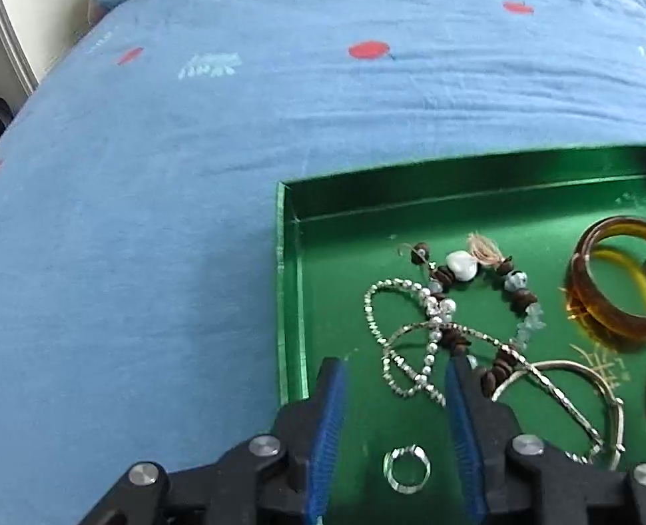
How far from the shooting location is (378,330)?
20.0 centimetres

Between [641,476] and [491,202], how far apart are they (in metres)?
0.198

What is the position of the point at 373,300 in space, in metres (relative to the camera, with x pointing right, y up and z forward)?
(0.026, -0.020, 0.210)

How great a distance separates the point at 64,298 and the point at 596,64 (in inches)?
21.11

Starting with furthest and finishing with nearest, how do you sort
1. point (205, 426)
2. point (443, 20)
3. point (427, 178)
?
point (443, 20) → point (427, 178) → point (205, 426)

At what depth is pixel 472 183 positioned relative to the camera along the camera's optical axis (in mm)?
231

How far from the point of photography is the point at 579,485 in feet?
0.188

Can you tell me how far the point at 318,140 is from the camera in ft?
0.966

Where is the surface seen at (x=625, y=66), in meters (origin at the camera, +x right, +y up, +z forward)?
(0.324, 0.223, 0.322)

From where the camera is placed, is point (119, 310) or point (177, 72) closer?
point (119, 310)

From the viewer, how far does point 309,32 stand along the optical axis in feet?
1.398

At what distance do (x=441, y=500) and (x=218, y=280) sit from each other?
16.7 cm

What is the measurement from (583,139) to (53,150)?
545 mm

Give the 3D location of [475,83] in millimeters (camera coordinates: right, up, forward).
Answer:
(130, 160, 318)

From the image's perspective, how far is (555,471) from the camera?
0.205 ft

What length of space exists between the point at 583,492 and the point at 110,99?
548 mm

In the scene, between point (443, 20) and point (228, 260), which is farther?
point (443, 20)

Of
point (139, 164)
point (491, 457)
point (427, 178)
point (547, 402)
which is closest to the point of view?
point (491, 457)

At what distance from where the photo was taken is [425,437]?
0.543 feet

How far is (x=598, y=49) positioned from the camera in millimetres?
348

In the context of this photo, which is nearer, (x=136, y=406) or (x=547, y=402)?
(x=547, y=402)

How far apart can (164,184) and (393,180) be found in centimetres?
18.2

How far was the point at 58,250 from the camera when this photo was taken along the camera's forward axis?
29.0 cm
